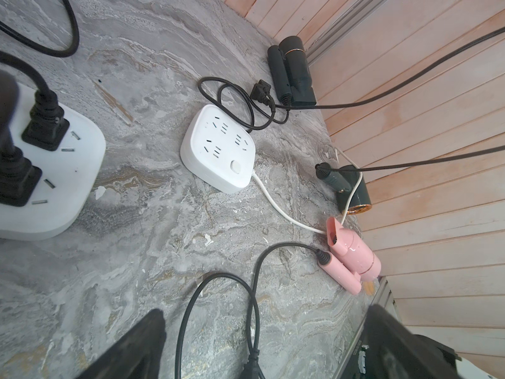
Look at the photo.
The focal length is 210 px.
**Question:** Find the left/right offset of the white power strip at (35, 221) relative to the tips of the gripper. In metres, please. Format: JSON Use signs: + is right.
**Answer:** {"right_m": -0.149}

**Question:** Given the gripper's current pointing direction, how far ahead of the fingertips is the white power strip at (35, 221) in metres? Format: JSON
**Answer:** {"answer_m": 0.054}

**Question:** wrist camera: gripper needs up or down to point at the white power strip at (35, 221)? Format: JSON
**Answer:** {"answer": "up"}

